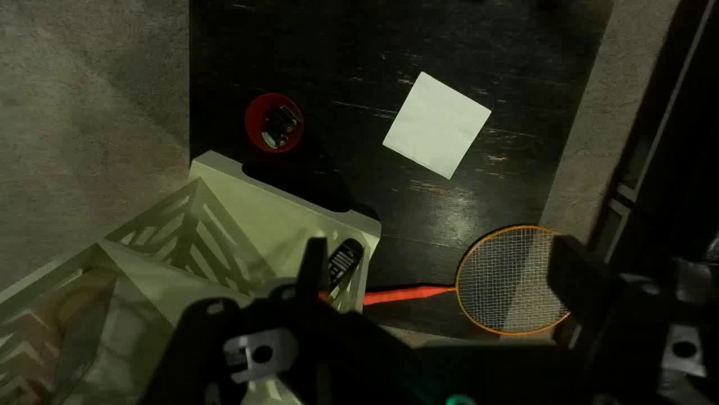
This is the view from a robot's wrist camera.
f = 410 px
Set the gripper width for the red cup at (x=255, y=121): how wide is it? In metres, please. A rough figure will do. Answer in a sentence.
In reality, the red cup at (x=255, y=121) is 0.12 metres wide.

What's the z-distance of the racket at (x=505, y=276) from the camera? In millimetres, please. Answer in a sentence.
The racket at (x=505, y=276) lies at roughly 979 millimetres from the camera.

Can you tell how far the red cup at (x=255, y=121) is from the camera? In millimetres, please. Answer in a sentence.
The depth of the red cup at (x=255, y=121) is 866 millimetres.

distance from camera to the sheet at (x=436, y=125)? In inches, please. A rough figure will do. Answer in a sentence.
The depth of the sheet at (x=436, y=125) is 34 inches.

